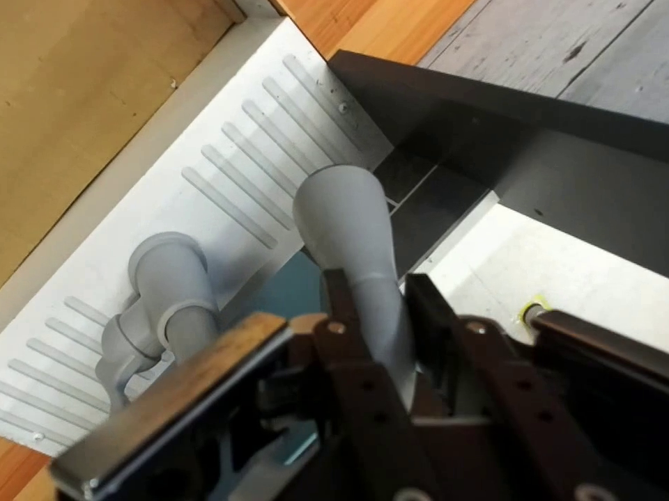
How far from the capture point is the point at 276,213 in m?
0.356

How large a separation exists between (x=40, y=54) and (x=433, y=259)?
0.300 m

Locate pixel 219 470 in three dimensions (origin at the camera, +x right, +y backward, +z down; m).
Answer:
(-0.022, -0.098, 0.043)

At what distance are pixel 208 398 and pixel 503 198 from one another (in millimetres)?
221

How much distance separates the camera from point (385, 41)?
12.93 inches

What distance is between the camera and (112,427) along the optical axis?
89mm

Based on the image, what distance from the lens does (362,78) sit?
0.294 meters

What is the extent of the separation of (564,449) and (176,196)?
28.4 centimetres

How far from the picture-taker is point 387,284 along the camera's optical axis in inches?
6.49

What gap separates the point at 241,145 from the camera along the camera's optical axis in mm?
325

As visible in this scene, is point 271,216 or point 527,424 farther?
point 271,216

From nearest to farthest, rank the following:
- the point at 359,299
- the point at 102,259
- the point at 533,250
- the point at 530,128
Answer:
the point at 359,299, the point at 530,128, the point at 102,259, the point at 533,250

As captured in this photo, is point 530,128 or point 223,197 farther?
point 223,197

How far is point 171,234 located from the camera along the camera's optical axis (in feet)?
1.074

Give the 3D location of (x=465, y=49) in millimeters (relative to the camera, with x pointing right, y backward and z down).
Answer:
(79, -318, -122)

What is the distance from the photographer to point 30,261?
37.9 centimetres

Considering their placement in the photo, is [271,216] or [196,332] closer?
[196,332]

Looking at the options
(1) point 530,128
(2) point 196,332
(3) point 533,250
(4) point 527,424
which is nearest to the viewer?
(4) point 527,424

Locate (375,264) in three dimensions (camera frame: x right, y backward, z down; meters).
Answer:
(0.013, -0.169, 0.005)

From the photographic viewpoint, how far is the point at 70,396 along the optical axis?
34.8cm

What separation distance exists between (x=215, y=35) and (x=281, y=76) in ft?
0.351

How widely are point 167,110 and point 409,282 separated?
275 millimetres

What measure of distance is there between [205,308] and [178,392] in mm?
171
